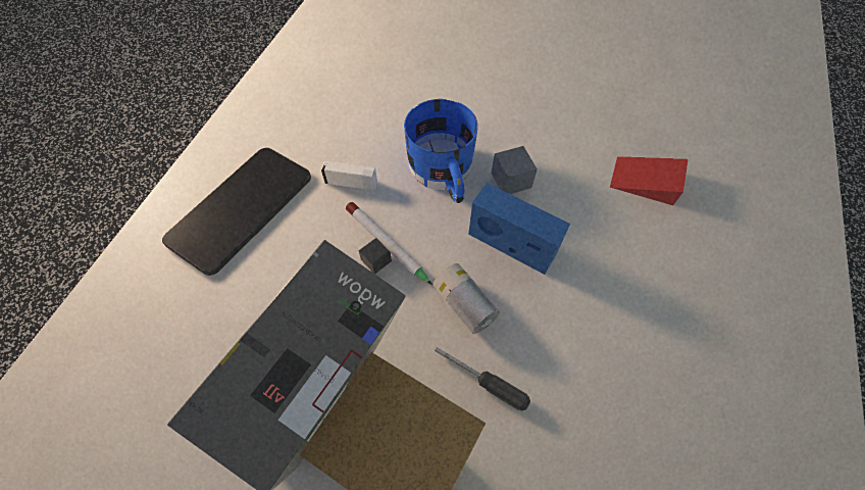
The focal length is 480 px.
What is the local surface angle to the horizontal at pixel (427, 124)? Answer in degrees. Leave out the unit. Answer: 87
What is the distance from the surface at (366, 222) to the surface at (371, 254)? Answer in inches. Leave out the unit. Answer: 1.9
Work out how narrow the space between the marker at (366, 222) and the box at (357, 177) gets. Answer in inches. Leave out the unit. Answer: 1.0
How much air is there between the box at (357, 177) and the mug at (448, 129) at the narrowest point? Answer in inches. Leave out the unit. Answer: 1.5
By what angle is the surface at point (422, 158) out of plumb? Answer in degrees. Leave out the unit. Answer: 2
